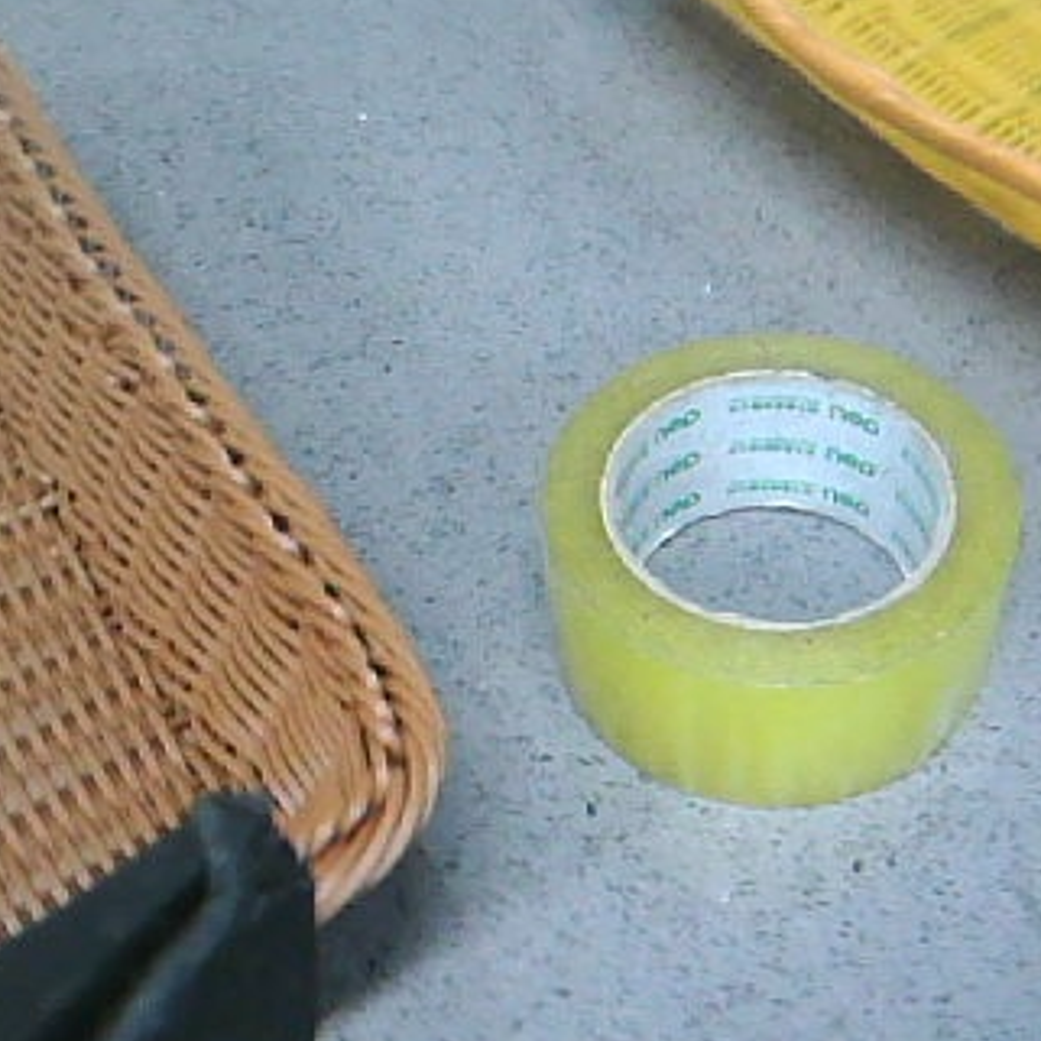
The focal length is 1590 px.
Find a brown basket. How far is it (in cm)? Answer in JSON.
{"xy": [37, 604], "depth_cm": 37.9}
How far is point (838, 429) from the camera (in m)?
0.398
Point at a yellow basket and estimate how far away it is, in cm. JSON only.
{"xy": [961, 27], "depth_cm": 56.9}
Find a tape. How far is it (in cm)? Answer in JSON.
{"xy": [737, 708], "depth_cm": 33.8}
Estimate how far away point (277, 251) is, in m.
0.491
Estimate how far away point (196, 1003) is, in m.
0.090
